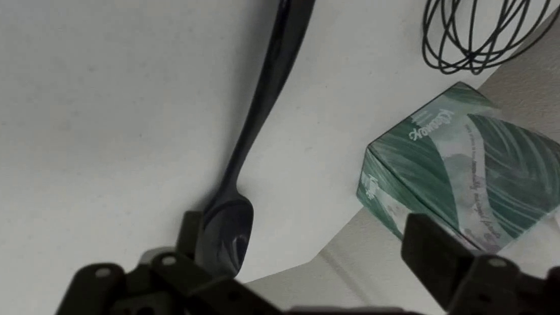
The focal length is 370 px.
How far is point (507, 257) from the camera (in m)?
0.292
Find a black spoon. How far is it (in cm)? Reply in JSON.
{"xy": [228, 210], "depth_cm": 24.7}
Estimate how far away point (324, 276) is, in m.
0.748
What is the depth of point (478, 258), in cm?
12.0
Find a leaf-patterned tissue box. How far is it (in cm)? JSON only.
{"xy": [460, 167], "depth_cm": 31.1}
